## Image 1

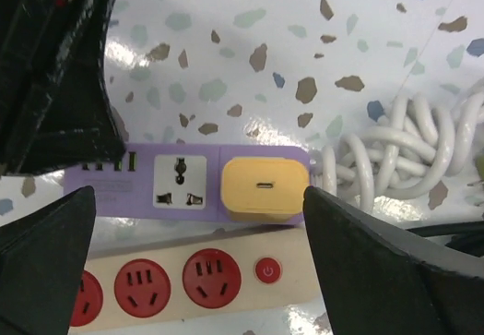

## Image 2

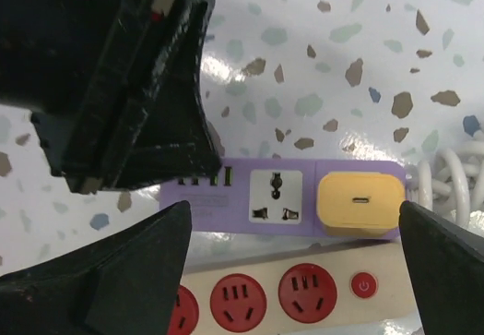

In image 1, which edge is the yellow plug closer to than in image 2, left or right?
Left.
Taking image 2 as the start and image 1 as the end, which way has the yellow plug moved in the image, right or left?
Left.
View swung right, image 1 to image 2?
No.
